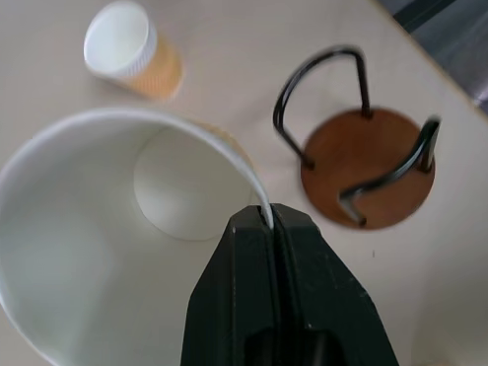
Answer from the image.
Tell me the width of the cup at x=126, y=52 in the real world. Use millimetres. -> 63
Compute the depth of the cup at x=126, y=52 in camera coordinates. Use millimetres. -> 336
Okay, and how long is the cup at x=126, y=52 (millimetres)? -> 95
